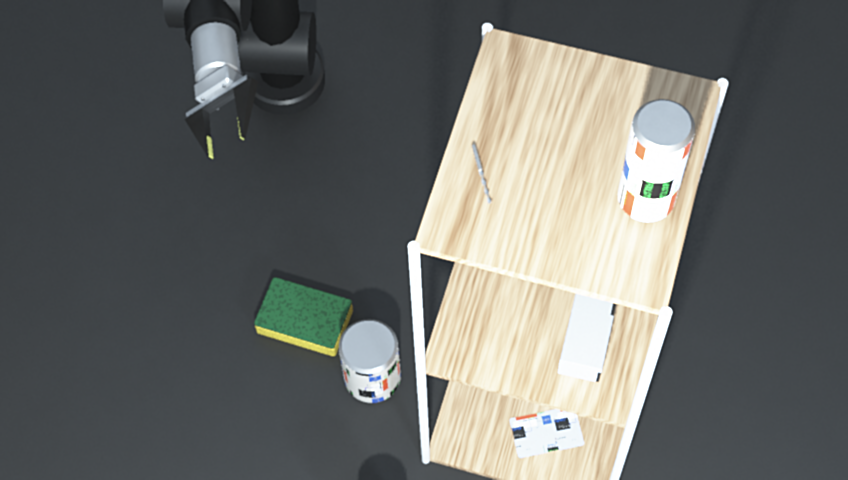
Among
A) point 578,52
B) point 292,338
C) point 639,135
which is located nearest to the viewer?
point 639,135

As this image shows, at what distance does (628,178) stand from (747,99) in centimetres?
88.3

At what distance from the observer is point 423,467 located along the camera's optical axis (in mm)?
1896

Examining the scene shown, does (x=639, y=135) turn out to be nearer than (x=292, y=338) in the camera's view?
Yes

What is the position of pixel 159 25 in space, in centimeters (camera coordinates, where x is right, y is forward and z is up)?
(-39.4, 221.1, 31.9)

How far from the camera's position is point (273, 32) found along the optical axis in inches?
79.02

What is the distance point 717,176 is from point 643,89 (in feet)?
2.25

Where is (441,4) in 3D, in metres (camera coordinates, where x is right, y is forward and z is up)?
(0.026, 2.219, 0.352)

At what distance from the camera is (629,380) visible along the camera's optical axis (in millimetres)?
1613

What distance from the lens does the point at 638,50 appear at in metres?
2.17

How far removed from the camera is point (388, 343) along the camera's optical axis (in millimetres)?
1855

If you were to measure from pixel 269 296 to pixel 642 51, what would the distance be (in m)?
0.66

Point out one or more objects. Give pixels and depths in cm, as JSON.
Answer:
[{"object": "card", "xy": [545, 432], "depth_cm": 190.3}, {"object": "can", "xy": [655, 159], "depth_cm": 125.5}]

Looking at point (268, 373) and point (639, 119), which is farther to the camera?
point (268, 373)

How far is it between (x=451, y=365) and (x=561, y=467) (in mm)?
332

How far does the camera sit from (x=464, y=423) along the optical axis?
6.272 feet

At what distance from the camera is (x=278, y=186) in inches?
82.06

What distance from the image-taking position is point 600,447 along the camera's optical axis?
1.89 meters
